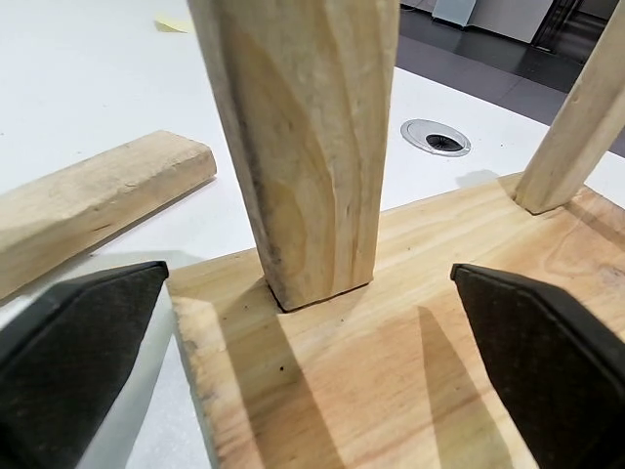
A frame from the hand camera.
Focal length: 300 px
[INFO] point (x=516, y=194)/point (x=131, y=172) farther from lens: point (x=516, y=194)
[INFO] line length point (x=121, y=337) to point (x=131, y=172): 10.0 cm
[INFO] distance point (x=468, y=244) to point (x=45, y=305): 15.6 cm
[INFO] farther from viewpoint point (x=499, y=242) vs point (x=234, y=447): point (x=499, y=242)
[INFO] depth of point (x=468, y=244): 14.4 cm
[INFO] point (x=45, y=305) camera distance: 6.0 cm
